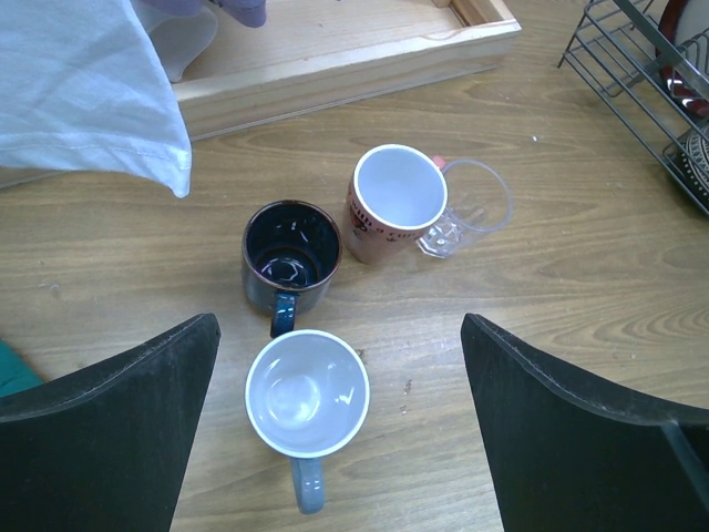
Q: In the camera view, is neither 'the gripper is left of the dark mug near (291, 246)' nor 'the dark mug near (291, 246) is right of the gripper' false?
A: No.
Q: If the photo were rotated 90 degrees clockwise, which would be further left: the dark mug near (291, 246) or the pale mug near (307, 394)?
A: The pale mug.
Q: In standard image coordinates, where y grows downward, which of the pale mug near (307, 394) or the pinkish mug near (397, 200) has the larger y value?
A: The pale mug.
